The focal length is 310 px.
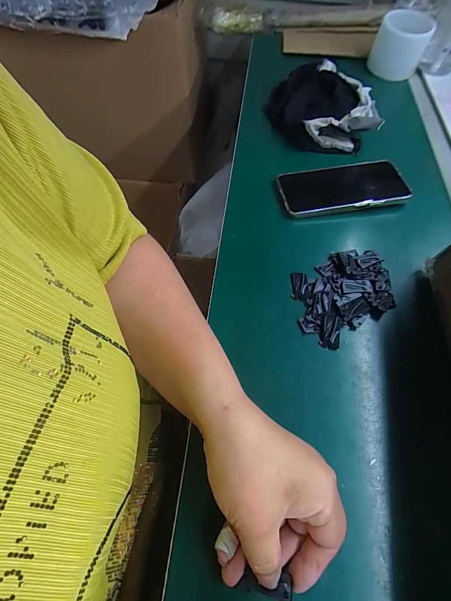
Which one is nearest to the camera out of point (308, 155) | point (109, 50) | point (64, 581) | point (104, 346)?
point (64, 581)

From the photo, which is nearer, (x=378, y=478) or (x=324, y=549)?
(x=324, y=549)

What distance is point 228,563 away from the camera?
21.6cm

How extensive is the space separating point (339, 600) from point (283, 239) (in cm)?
32.4

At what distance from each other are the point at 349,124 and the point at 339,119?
1.7 centimetres

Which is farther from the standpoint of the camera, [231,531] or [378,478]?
[378,478]

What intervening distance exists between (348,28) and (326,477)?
0.821 meters

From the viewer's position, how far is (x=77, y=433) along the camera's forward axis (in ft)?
0.527

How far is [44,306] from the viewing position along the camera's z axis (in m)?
0.161

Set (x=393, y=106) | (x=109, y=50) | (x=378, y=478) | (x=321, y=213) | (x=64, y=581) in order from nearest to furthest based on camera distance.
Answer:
(x=64, y=581)
(x=378, y=478)
(x=321, y=213)
(x=393, y=106)
(x=109, y=50)

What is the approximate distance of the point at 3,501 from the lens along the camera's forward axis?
13.7cm

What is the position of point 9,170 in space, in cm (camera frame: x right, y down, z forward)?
(-10.5, -6.3, 15.2)

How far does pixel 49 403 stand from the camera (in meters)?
0.153

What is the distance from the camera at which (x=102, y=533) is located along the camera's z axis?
0.546 ft

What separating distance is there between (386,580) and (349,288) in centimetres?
24.3

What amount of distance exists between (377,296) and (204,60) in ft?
3.091

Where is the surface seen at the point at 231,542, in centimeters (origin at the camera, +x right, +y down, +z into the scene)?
(0.4, 16.9, 21.9)

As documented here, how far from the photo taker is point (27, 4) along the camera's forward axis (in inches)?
20.14

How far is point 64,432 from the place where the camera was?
0.156 meters

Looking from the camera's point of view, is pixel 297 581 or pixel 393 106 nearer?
pixel 297 581

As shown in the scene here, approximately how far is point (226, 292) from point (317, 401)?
0.147m

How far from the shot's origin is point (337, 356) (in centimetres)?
31.0

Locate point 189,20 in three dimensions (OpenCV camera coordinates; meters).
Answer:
(-0.078, -0.600, 0.671)
